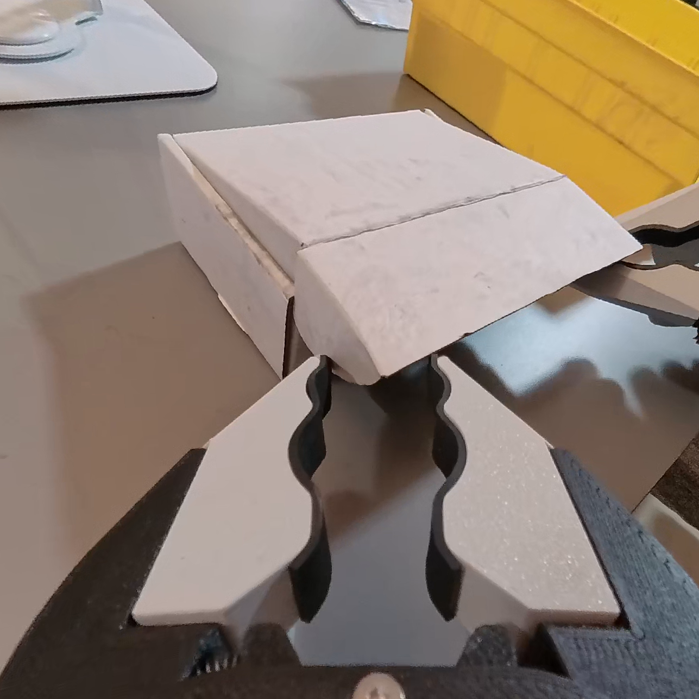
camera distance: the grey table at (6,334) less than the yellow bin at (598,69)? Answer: yep
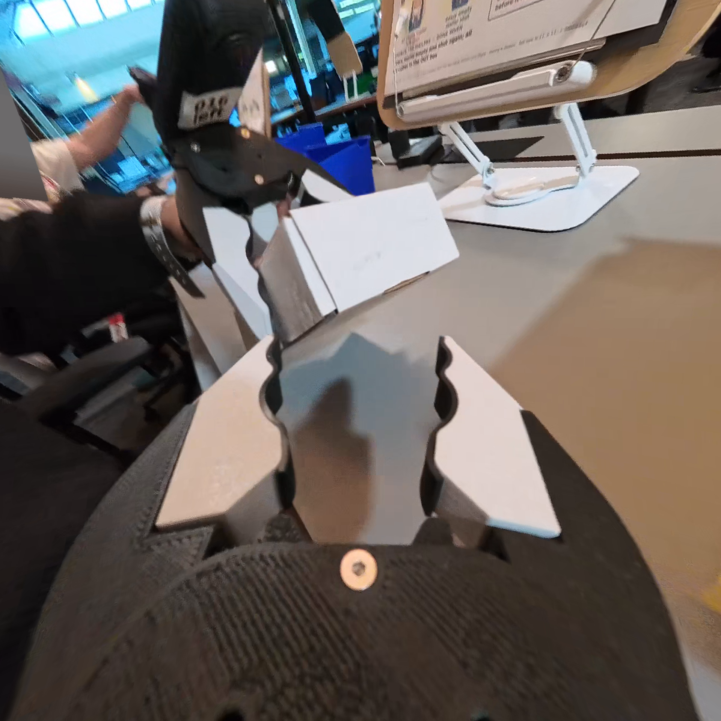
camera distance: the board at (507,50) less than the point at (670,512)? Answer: nope
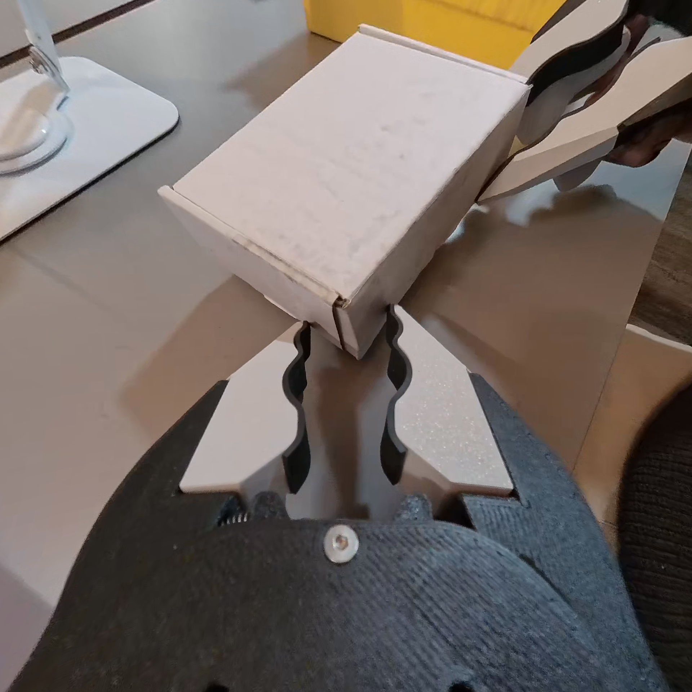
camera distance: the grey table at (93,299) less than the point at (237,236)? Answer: nope
